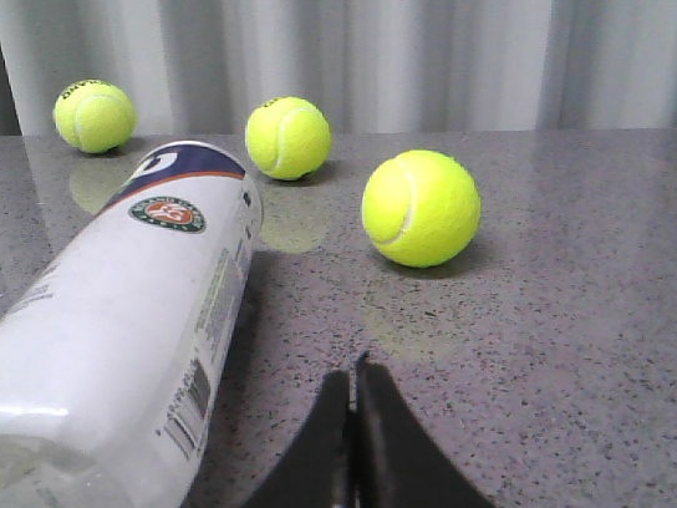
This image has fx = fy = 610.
> Going 400 mm along the direction the fingers point: short of the ball at pixel (422,203) still? Return JSON.
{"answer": false}
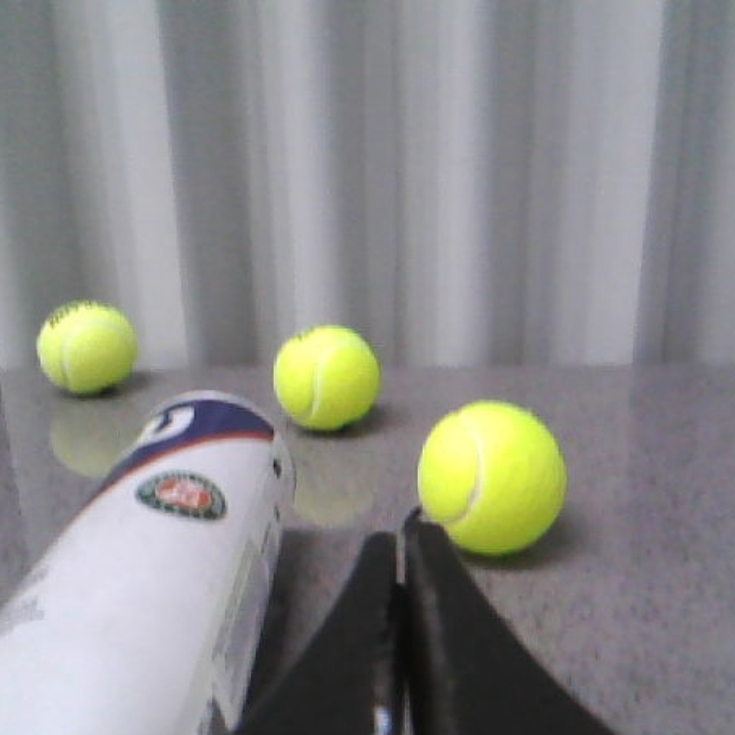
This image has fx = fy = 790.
> Going 400 mm along the direction the fingers point: short of the ball at pixel (491,465) still? Return JSON.
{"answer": false}
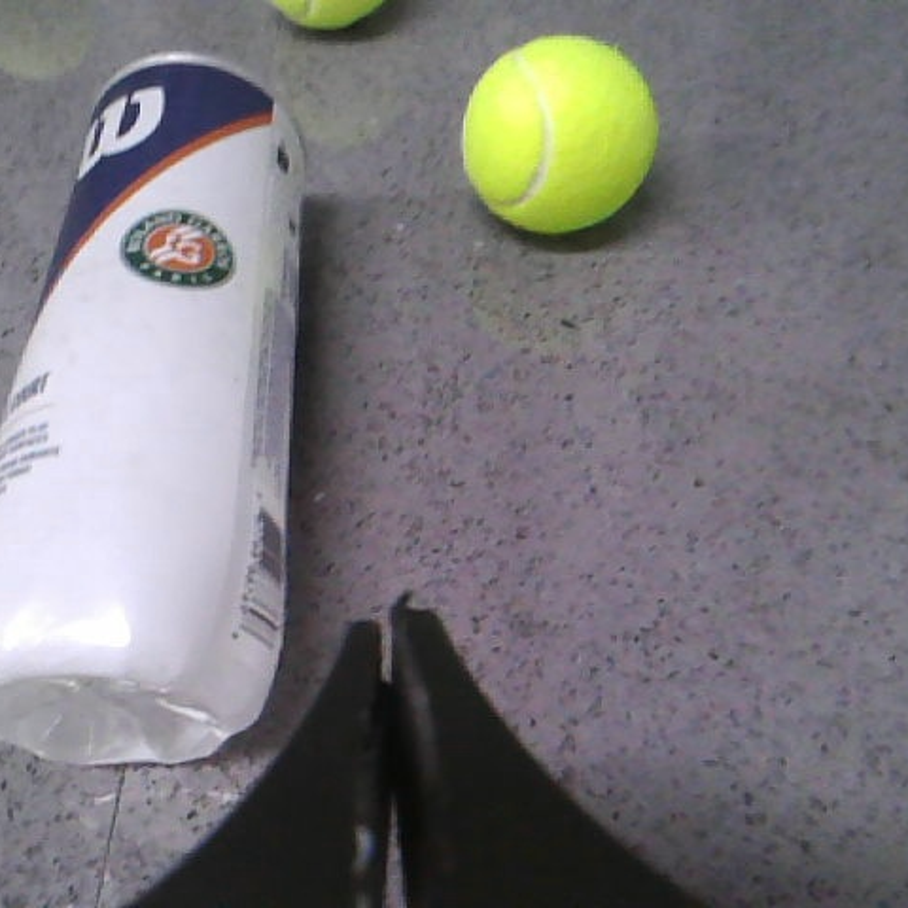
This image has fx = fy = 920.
> Going 26 mm along the direction the fingers point: short of the can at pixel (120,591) still? Return JSON.
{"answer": true}
